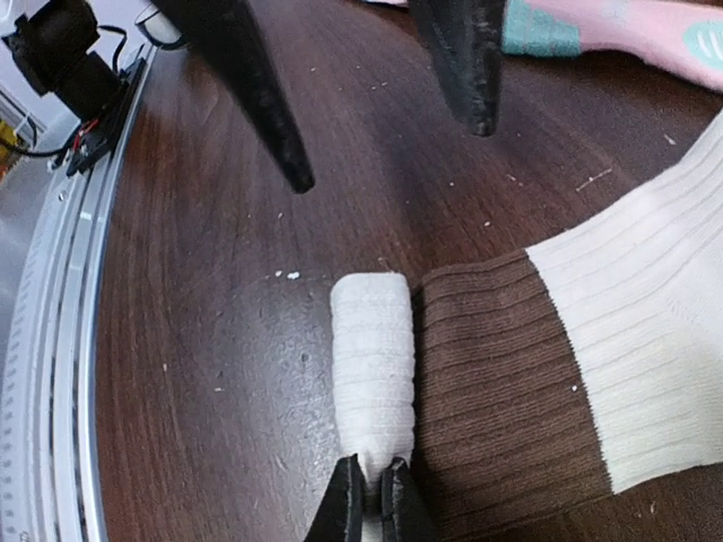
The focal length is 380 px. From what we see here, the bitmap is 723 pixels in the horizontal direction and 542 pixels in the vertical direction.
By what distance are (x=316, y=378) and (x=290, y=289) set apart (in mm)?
36

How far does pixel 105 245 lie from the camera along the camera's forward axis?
8.11 inches

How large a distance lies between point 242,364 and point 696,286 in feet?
0.514

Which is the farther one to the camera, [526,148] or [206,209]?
[206,209]

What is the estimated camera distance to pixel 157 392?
0.139 m

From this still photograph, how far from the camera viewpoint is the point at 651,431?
3.07 inches

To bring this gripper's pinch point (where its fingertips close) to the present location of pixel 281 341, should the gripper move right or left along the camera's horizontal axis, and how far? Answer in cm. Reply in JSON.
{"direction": "left", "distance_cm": 3.2}

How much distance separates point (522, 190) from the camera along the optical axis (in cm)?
12.7

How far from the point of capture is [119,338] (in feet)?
0.532

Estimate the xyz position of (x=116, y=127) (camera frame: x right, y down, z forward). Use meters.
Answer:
(-0.229, -0.130, 0.283)

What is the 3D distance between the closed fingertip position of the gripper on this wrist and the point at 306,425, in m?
0.030

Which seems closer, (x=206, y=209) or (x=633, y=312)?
(x=633, y=312)

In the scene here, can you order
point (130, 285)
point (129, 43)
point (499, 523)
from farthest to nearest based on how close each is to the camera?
point (129, 43) > point (130, 285) > point (499, 523)

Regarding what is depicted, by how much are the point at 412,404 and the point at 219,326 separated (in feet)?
0.271

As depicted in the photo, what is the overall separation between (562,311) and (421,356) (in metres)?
0.044

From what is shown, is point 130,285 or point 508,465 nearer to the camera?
point 508,465

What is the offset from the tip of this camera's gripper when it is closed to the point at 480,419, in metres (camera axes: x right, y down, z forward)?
(0.030, -0.013, 0.006)

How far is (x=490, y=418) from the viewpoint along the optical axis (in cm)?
9.7

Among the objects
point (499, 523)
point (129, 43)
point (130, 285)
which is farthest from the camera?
point (129, 43)

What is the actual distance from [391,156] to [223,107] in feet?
0.473

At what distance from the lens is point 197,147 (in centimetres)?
21.6

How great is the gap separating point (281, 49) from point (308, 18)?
4.5cm

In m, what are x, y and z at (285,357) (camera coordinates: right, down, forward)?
(-0.028, 0.031, 0.127)

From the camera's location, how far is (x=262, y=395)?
0.123 metres

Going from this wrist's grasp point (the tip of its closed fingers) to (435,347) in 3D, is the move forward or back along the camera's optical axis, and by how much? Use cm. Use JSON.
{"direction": "forward", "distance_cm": 2.0}

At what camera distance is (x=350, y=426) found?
0.300 ft

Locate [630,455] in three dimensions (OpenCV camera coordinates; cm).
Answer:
(7.1, 5.0, 7.8)
